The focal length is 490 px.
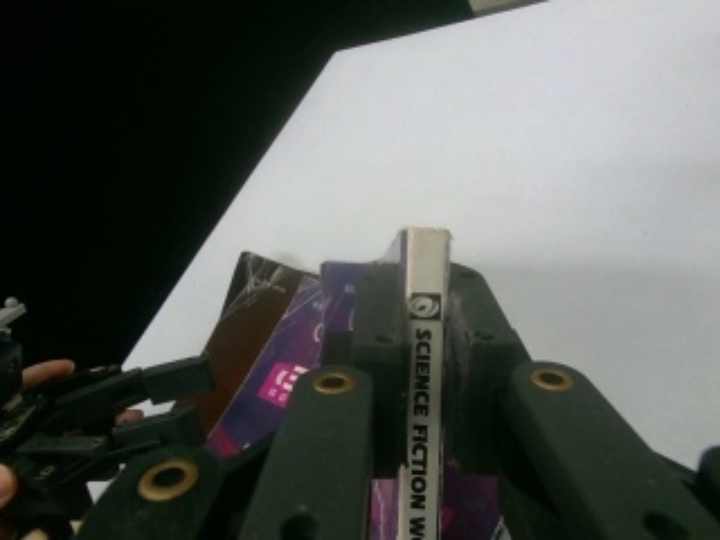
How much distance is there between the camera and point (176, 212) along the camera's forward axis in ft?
4.125

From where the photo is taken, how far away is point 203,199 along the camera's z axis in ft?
4.289

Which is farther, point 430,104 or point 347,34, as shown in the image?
point 347,34

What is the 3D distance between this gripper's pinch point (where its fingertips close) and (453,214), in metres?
0.203

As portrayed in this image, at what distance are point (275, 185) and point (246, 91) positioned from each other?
1.002 meters

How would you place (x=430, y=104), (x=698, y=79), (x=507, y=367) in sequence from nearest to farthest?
(x=507, y=367) → (x=698, y=79) → (x=430, y=104)

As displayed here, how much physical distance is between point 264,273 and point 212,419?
0.110 metres

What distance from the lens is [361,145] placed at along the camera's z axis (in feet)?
1.363

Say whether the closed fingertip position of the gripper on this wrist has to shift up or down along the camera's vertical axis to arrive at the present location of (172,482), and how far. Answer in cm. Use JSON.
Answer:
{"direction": "down", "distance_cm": 1.8}

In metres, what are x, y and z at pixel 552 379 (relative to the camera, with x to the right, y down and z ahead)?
(0.028, 0.016, 0.072)

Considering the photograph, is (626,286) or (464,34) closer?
(626,286)

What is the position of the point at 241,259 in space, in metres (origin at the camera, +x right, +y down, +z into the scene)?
(-0.090, -0.008, 0.374)

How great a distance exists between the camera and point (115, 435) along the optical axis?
242mm

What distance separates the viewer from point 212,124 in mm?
1299

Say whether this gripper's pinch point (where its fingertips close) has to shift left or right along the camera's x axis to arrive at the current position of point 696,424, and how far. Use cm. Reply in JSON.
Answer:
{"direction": "right", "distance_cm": 11.0}

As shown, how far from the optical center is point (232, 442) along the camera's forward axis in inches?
11.83

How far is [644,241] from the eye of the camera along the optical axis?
220 millimetres

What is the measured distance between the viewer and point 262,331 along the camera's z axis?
356 mm

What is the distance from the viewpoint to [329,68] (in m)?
0.546

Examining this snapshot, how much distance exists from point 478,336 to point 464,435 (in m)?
0.017

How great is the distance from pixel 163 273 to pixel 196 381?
1022 millimetres

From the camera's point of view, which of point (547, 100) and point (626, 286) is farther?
point (547, 100)

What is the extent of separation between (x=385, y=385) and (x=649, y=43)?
0.304m

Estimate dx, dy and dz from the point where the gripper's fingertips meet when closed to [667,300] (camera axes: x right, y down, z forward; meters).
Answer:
(0.117, 0.006, 0.089)

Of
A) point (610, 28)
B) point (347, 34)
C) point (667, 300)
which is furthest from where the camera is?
point (347, 34)

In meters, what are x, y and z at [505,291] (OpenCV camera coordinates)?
(0.075, 0.011, 0.252)

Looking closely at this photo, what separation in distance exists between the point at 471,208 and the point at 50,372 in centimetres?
29.1
